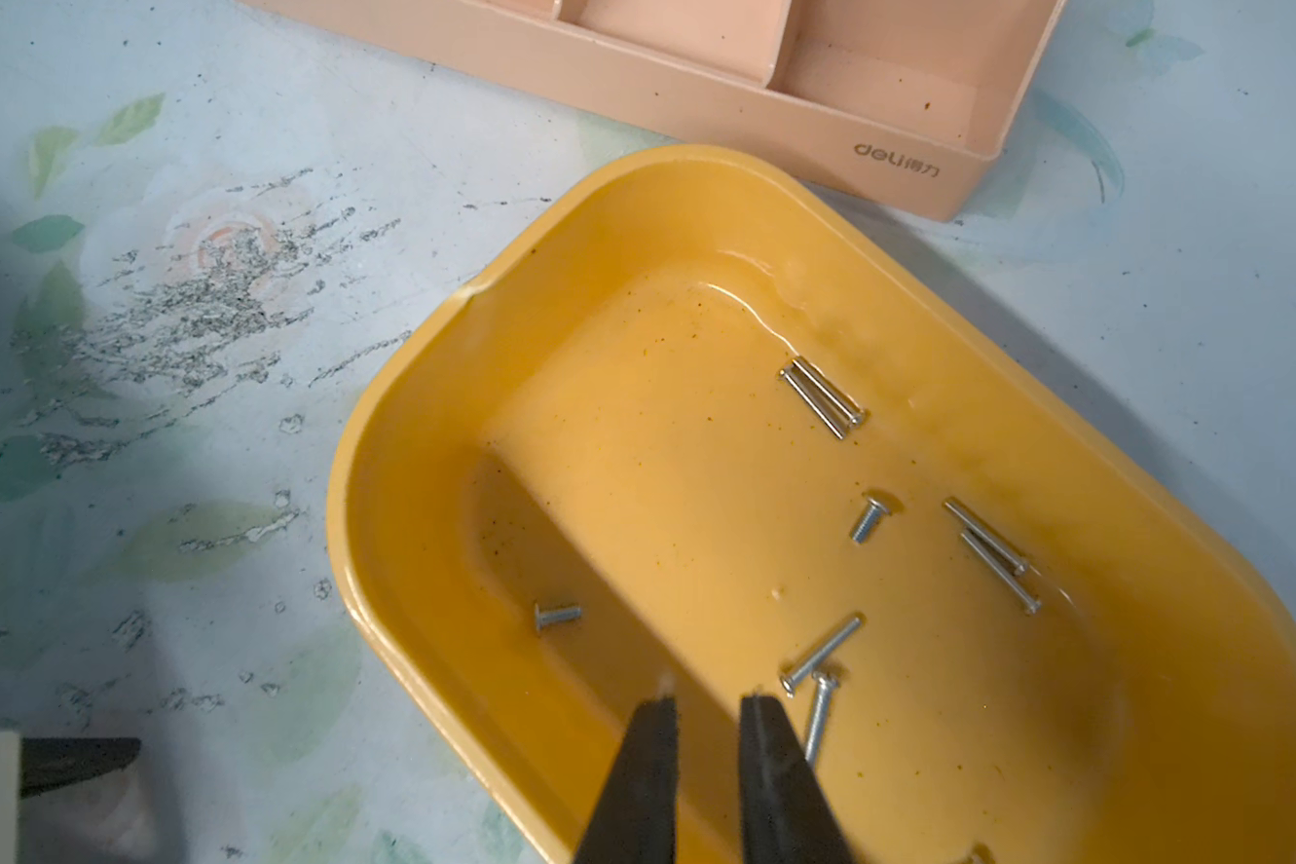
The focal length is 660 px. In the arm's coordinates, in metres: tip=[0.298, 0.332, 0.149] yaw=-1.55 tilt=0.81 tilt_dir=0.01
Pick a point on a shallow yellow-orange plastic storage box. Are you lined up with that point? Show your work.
Shallow yellow-orange plastic storage box: at (1044, 432)
Where the gripper would land if lowered straight down: (689, 655)
Error right in the picture ≈ 0.102 m
Error up in the picture ≈ 0.059 m
Picture right, in the arm's axes = (cos(yaw), sin(yaw)) = (cos(-1.55), sin(-1.55)) = (0.021, -1.000)
Picture up, in the arm's axes = (-sin(yaw), cos(yaw)) = (1.000, 0.021)
Move = error right * picture right + error up * picture up = 0.102 * (0.021, -1.000) + 0.059 * (1.000, 0.021) = (0.061, -0.101) m
Target = tip + move = (0.298, 0.332) + (0.061, -0.101) = (0.359, 0.231) m
Distance to move = sqrt(0.061^2 + (-0.101)^2) = 0.118 m
Lined up (within 0.02 m)? 0.118 >= 0.02, so no
